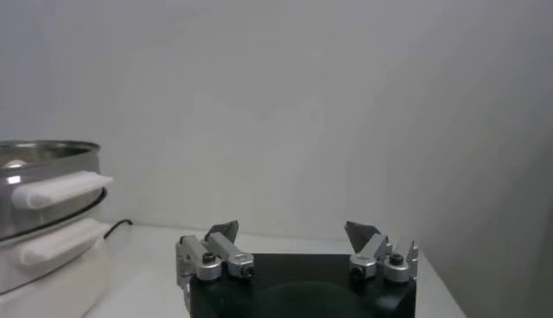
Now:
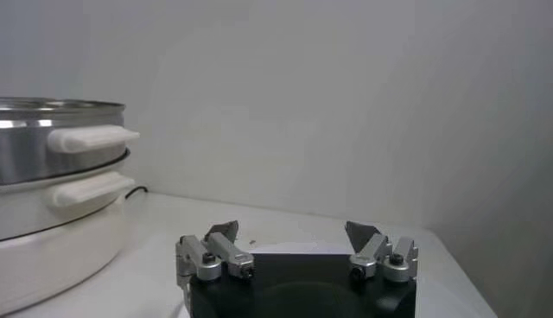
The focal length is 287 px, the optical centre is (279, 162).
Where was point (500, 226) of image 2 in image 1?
[485, 240]
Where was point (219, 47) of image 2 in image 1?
[196, 77]
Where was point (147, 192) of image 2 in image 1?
[131, 225]
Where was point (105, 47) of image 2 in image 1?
[82, 81]
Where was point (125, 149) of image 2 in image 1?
[102, 190]
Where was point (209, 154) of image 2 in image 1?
[192, 183]
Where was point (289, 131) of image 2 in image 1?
[270, 157]
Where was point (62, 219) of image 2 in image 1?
[32, 276]
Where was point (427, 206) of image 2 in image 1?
[412, 224]
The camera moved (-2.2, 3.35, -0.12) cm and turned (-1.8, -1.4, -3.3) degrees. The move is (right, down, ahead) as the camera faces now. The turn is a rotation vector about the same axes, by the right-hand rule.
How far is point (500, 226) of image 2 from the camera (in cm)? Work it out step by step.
Same point in image 1: (485, 240)
Lens distortion: small
Corrected for the turn = (485, 240) rotated by (1.8, 1.4, 3.3) degrees = (489, 244)
Disparity in y = 244 - 226 = 18 px
Pixels from centre = 244 - 162 = 82 px
Depth = (focal length · move down - pixels from centre · move ahead) / disparity = (287 · 3.35 - 82 · (-0.12)) / 18 = (961.45 - (-9.84)) / 18 = 971.29 / 18 = 54.0 cm
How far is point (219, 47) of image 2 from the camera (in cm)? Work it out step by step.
Same point in image 1: (196, 77)
Lens distortion: small
Corrected for the turn = (196, 77) rotated by (1.8, 1.4, 3.3) degrees = (208, 63)
Disparity in y = 63 - 47 = 16 px
Pixels from centre = 63 - 162 = -99 px
Depth = (focal length · move down - pixels from centre · move ahead) / disparity = (287 · 3.35 - (-99) · (-0.12)) / 16 = (961.45 - 11.88) / 16 = 949.57 / 16 = 59.3 cm
